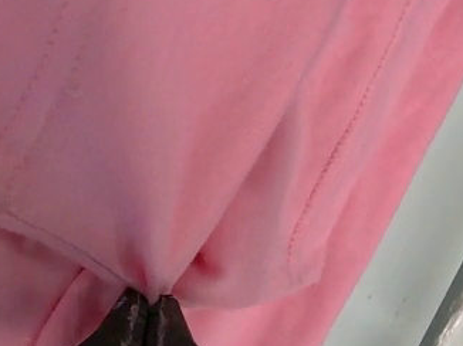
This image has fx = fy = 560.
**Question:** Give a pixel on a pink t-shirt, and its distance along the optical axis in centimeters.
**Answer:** (145, 111), 12 cm

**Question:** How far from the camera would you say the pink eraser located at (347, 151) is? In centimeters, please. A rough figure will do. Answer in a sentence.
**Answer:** I can't tell, because I don't see any pink eraser.

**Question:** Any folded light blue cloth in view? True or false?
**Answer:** false

